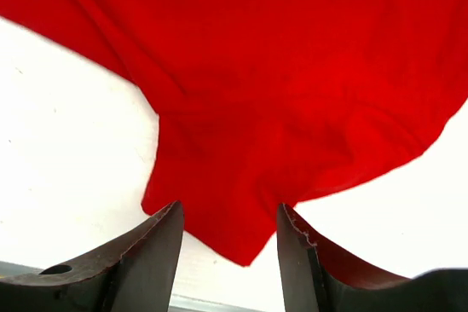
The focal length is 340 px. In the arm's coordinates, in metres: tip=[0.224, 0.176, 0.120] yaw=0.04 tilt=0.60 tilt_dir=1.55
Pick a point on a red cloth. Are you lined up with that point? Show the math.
Red cloth: at (297, 80)
Going straight down, the gripper lands at: (229, 157)
Error right in the picture ≈ 0.048 m
Error up in the picture ≈ 0.056 m
Picture right, in the arm's axes = (cos(yaw), sin(yaw)) = (cos(0.04), sin(0.04)) = (0.999, 0.040)
Picture up, in the arm's axes = (-sin(yaw), cos(yaw)) = (-0.040, 0.999)
Move = error right × picture right + error up × picture up = 0.048 × (0.999, 0.040) + 0.056 × (-0.040, 0.999) = (0.046, 0.058) m
Target = tip + move = (0.224, 0.176) + (0.046, 0.058) = (0.270, 0.234) m
Length of the move = √(0.046² + 0.058²) = 0.074 m
Lined up (within 0.02 m)? 0.074 ≥ 0.02, so no
